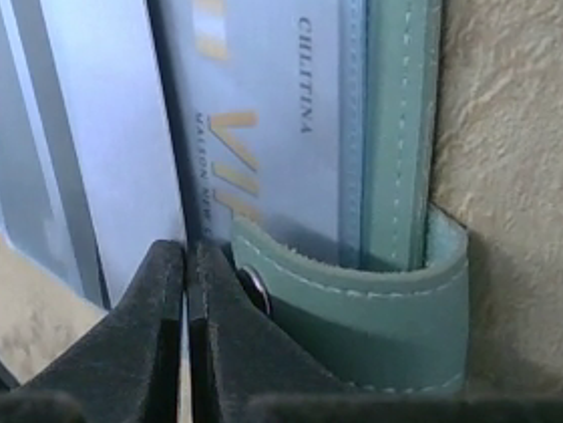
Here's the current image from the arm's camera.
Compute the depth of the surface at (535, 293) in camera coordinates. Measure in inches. Roughly 4.3 in.
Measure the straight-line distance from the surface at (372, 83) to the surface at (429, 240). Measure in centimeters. Roughly 2.4 cm.
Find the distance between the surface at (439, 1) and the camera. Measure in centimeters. Roughly 9.9 cm.
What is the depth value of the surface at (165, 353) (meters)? Roughly 0.093 m.
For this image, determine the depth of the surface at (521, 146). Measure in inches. Roughly 4.0 in.
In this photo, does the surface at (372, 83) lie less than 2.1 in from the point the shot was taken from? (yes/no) No.
